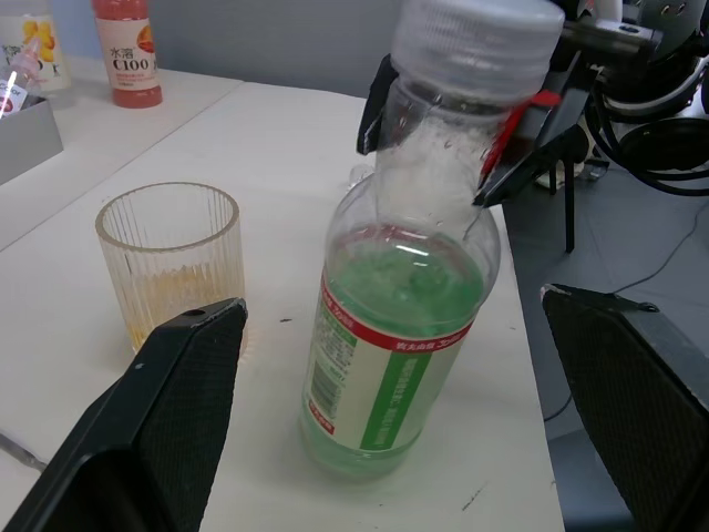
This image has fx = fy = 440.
How far off is the point at 151,126 from whoever took this picture? Roughly is fine.
Answer:
About 0.52 m
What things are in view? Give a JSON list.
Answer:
["bottle with green liquid", "ribbed glass", "pink bottle", "white table", "black gripper fingers", "grey box", "black cables"]
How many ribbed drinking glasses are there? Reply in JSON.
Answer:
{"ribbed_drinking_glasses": 1}
What's the range from the camera to the juice bottle at 393,345? Roughly is fine.
Answer:
About 0.16 m
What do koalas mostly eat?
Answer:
Eucalyptus leaves
What distance separates the juice bottle at 393,345 from the pink bottle at 126,49? Roughly is fine.
Answer:
About 0.56 m
Which of the point at 193,478 and the pink bottle at 126,49 is at the front, depth-wise?
Answer:
The point at 193,478
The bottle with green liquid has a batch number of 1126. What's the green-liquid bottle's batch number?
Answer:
1126
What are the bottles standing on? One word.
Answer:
Table
